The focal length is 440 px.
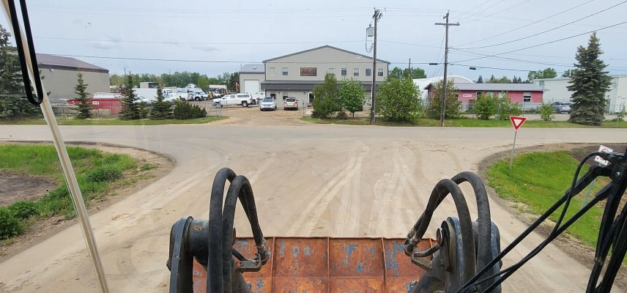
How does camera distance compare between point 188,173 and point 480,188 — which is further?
point 188,173

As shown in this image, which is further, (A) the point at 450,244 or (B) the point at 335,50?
(B) the point at 335,50

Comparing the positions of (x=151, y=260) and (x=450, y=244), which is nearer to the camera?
(x=450, y=244)

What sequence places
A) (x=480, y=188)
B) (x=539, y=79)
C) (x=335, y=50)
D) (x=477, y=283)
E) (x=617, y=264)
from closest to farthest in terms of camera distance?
(x=617, y=264) → (x=477, y=283) → (x=480, y=188) → (x=539, y=79) → (x=335, y=50)

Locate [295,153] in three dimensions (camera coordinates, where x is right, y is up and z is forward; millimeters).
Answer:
(-521, -227, 13597)

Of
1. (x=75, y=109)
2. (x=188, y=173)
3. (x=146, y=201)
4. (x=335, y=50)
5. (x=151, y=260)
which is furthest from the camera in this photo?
(x=335, y=50)

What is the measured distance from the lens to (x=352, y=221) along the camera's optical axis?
7517mm

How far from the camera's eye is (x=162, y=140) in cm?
1409

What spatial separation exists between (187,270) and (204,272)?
1277 millimetres

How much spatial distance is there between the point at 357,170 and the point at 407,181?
1.66 m

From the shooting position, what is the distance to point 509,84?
82.3 feet

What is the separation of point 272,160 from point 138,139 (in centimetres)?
347

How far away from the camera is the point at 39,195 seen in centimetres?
966

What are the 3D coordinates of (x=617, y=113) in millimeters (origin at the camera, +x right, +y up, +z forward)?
(1403, 154, 1937)

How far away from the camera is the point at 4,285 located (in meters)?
5.48

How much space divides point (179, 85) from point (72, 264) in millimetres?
13028

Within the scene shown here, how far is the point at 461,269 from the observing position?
1858 mm

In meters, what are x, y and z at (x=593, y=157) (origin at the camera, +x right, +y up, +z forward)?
(0.81, -0.03, 1.20)

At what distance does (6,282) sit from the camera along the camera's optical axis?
5558mm

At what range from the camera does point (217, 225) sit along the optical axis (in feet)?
5.62

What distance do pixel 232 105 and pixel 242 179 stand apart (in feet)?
123

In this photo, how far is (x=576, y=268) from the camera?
5.54 meters

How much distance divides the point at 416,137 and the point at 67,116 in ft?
54.0
